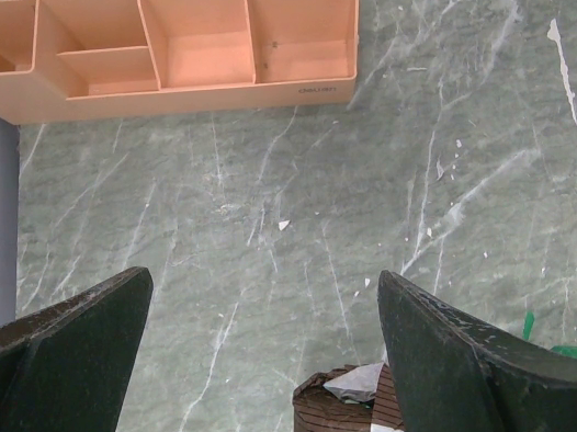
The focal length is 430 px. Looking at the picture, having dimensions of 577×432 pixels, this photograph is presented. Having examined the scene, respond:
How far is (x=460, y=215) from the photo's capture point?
14.38 inches

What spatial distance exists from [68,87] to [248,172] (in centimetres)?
16.9

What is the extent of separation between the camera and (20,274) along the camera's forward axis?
379 millimetres

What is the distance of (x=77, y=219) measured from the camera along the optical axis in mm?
385

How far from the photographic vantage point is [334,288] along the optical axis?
360 millimetres

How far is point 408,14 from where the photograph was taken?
0.40 metres

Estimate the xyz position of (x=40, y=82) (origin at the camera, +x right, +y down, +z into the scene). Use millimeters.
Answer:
(-193, -104, 330)

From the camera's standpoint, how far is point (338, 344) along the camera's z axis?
0.35 meters

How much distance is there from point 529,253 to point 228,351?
26.3cm

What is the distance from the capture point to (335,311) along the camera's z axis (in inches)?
14.05

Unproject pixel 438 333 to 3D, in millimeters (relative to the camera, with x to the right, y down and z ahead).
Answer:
(32, 26, 93)

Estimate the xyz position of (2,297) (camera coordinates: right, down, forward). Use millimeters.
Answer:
(-257, 73, 375)

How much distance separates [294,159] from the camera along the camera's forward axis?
1.256ft

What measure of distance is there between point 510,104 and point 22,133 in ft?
1.48

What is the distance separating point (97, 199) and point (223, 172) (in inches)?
4.66

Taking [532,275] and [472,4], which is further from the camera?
[472,4]

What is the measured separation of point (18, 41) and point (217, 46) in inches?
6.99

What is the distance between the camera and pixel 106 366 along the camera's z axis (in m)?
0.11

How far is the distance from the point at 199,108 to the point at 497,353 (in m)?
0.35

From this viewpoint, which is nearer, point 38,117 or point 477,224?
point 477,224
